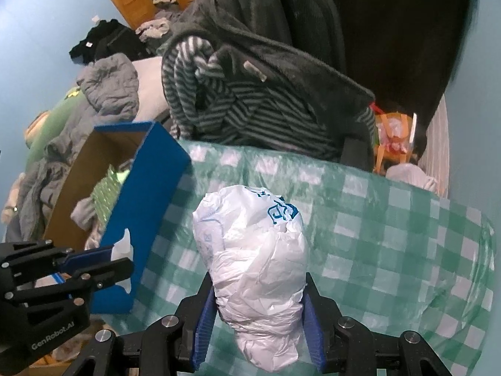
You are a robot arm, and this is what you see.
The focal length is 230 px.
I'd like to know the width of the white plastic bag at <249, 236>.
It measures about 0.046 meters.
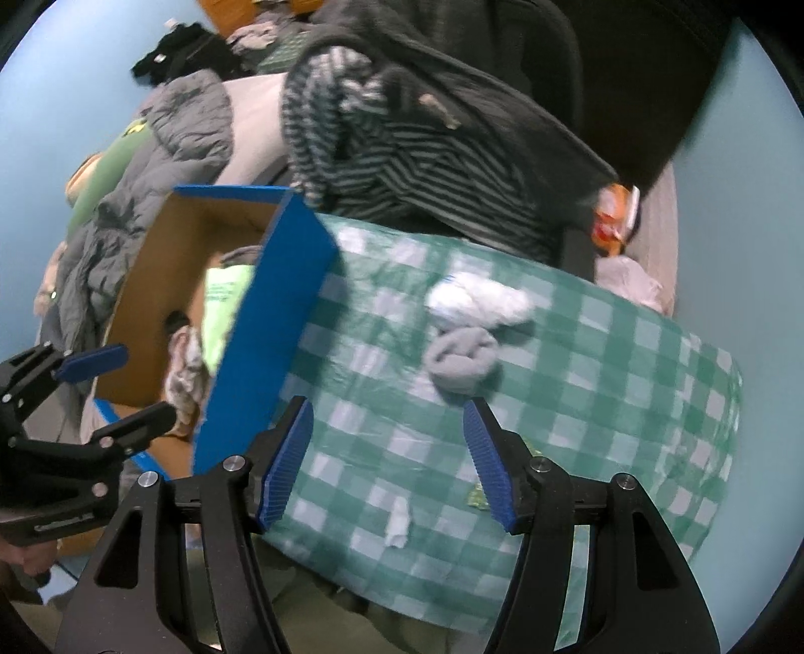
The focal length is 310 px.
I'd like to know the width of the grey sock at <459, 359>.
It measures about 0.063 meters.
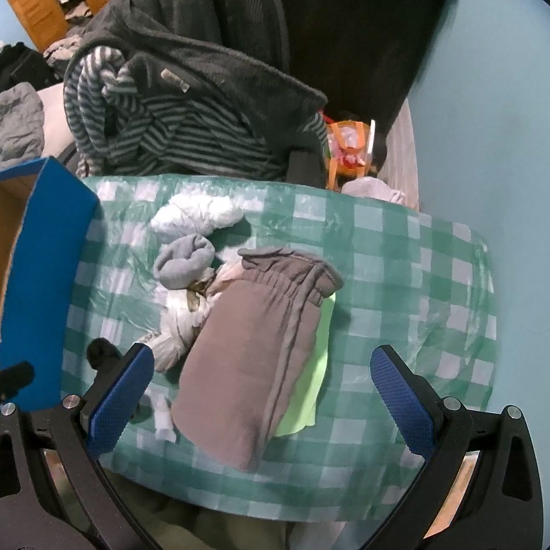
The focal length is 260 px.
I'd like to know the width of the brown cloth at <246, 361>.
It measures about 0.089 meters.
